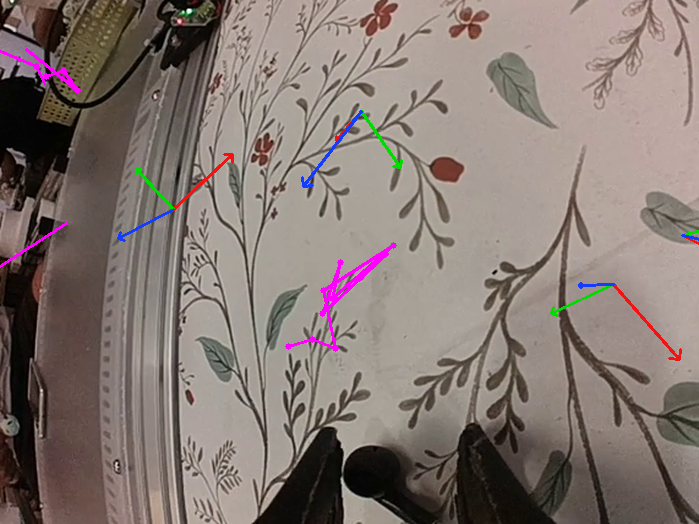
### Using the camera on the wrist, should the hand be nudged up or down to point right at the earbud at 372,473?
down

